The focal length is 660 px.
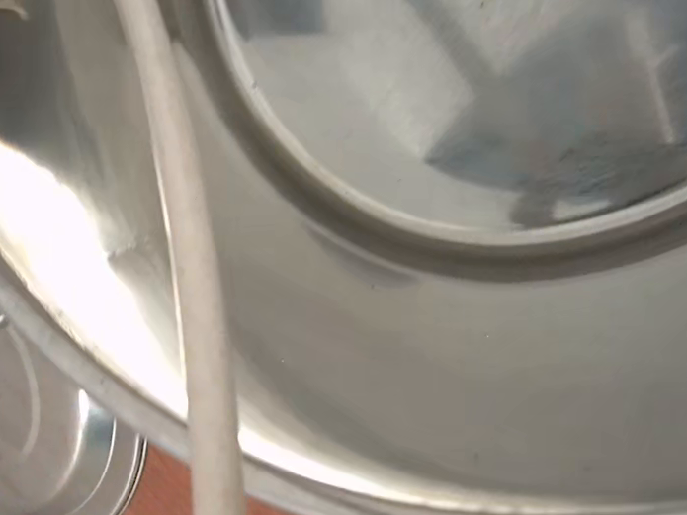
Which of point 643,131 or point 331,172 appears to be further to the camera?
point 331,172

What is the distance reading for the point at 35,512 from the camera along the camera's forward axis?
0.39 meters

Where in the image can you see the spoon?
(185, 181)

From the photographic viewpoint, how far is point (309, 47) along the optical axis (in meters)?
0.27

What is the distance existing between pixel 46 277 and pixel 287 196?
141 millimetres

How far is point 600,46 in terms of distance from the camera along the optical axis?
24.7 centimetres

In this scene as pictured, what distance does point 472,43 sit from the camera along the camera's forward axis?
10.14 inches

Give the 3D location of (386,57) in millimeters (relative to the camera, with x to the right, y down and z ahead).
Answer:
(14, -69, 267)

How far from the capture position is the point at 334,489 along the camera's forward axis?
0.12 m

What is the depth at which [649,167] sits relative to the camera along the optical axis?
0.820 ft

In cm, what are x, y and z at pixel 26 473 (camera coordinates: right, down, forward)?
(-20.1, 12.8, 38.3)

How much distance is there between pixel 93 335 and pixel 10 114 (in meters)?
0.06

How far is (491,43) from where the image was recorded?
10.07 inches

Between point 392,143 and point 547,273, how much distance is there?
0.07 meters

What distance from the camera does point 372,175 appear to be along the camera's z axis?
0.28 meters

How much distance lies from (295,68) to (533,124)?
9.2cm
